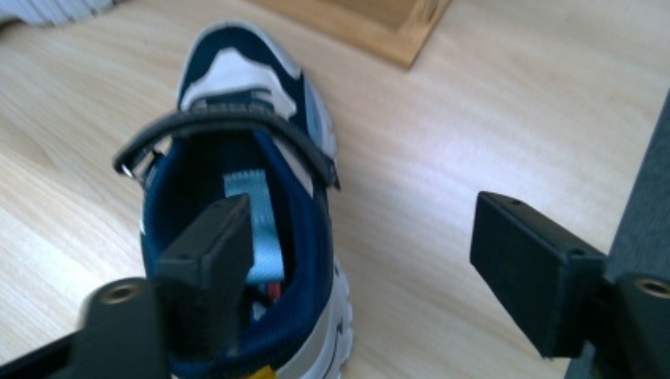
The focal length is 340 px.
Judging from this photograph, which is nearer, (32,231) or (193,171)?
(193,171)

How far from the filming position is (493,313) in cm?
19.4

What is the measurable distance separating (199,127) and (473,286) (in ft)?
0.555

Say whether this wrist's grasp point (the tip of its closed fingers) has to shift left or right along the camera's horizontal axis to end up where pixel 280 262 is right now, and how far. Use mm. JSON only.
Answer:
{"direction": "left", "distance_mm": 32}

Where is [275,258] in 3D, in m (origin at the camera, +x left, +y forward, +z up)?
(0.025, 0.147, -0.029)

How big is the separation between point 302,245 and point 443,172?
0.412 ft

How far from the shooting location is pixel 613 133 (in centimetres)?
22.4

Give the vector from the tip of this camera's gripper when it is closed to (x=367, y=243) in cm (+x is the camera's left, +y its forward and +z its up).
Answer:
(-1.1, 9.7, -2.7)

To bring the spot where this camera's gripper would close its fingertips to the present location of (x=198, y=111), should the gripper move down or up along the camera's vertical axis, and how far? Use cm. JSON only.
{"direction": "up", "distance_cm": 3.6}

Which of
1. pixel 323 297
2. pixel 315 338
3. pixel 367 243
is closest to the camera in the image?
pixel 323 297

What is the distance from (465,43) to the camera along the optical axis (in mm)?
252

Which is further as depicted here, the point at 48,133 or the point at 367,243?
the point at 48,133

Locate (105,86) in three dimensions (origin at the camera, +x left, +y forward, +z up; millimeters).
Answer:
(171, 254, 77)

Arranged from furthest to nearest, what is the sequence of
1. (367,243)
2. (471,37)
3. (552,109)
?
(471,37)
(552,109)
(367,243)

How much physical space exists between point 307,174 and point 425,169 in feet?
0.367

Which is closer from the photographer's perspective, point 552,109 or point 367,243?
point 367,243

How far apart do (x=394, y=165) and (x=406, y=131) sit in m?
0.026

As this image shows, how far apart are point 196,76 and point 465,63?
18.2 centimetres

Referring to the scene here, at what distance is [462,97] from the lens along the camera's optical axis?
23.8cm

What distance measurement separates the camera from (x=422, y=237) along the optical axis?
0.209 m

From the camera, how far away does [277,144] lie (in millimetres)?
130

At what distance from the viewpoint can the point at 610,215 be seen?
20.8cm

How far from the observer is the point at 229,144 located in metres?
0.170

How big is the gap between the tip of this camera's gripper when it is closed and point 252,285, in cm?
6.5

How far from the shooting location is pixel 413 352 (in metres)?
0.190

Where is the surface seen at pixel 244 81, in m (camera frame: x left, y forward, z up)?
(0.048, 0.181, 0.057)

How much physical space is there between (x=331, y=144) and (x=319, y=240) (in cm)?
9.4
